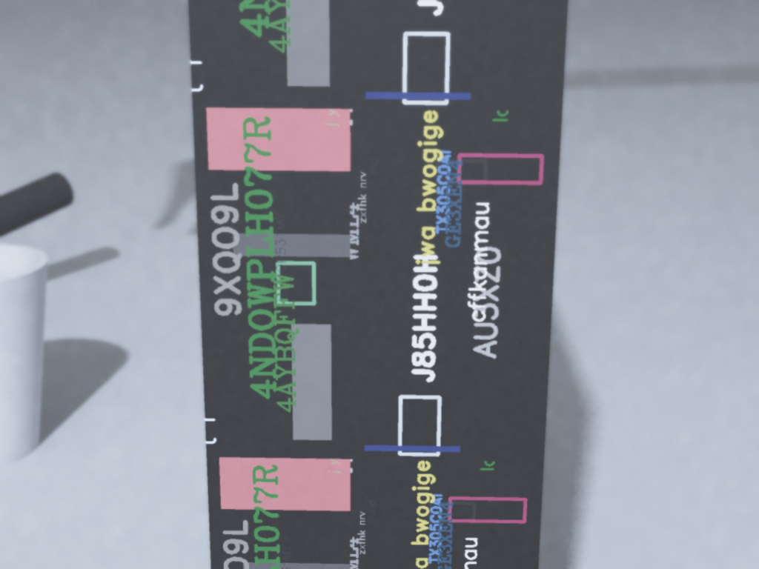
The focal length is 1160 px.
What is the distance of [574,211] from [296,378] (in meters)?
0.765

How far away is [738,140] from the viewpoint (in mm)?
1250

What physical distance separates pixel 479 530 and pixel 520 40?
80mm

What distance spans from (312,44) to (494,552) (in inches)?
3.46

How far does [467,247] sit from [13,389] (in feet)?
1.117

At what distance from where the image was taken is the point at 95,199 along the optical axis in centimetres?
95.6

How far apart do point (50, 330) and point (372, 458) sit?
490 millimetres

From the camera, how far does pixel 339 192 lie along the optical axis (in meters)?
0.176

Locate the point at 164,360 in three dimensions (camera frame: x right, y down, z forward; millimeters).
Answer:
(-111, 39, 601)

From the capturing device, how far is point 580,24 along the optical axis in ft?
9.130

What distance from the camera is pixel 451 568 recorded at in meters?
0.194

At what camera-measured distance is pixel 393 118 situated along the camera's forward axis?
6.79 inches

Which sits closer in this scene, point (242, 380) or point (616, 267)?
point (242, 380)

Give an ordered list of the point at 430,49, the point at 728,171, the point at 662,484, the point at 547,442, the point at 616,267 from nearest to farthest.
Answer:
1. the point at 430,49
2. the point at 662,484
3. the point at 547,442
4. the point at 616,267
5. the point at 728,171

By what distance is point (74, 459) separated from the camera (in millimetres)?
488

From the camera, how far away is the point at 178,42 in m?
2.279

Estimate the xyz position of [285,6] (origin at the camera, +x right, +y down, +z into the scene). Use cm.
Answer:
(-1.4, -4.0, 16.8)

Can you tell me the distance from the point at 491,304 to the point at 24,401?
0.345m

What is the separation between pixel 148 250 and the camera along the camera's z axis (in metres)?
0.807

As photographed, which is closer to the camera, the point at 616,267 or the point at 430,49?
the point at 430,49

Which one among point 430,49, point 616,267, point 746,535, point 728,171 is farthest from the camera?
point 728,171

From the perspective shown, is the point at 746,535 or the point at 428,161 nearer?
the point at 428,161

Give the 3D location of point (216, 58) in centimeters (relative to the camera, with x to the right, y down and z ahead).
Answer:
(-2.4, -3.3, 17.0)
